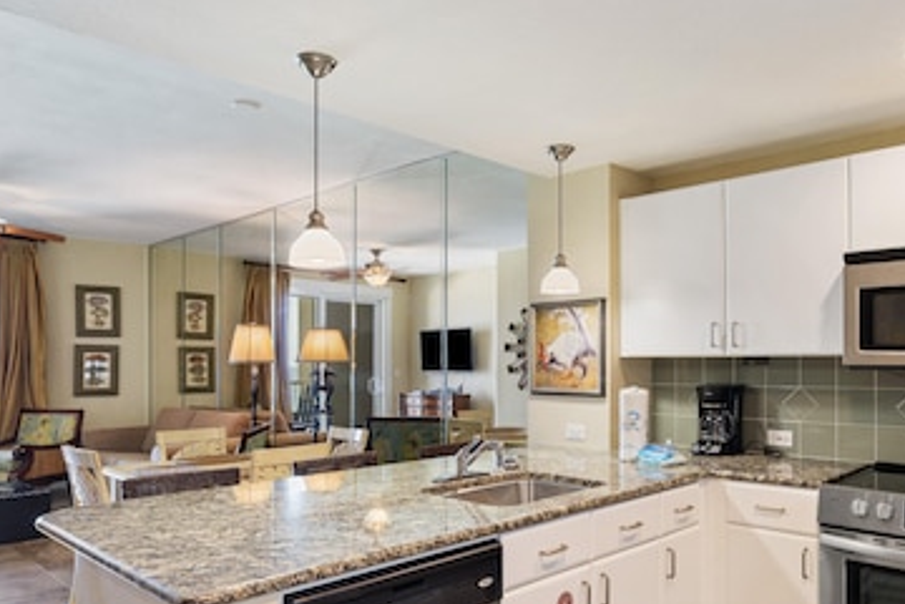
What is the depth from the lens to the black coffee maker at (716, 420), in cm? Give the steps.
Edges: (719, 383), (719, 455)
Physical size parallel to the image plane ≈ 33.4 cm
Apparent size = 455 - 383 = 72 px
Focal length ≈ 700 px
Depth = focal length * physical size / apparent size = 700 * 33.4 / 72 = 324.7 cm
